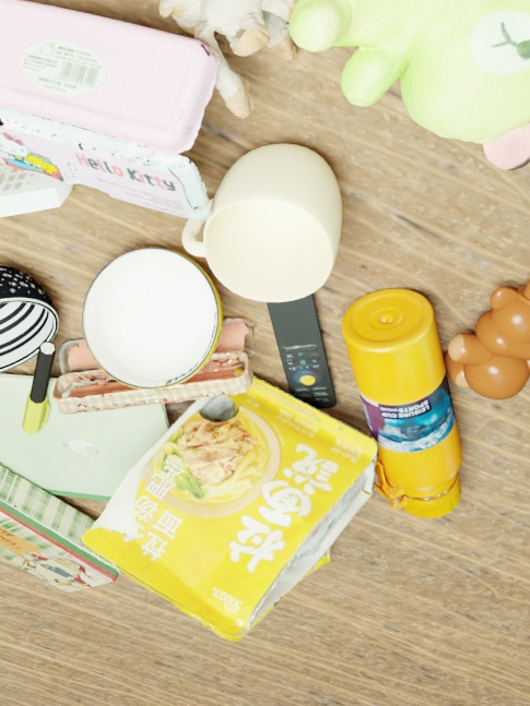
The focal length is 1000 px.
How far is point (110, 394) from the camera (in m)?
0.875
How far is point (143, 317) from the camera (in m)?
0.815
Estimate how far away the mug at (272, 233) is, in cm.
75.5
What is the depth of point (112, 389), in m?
0.941
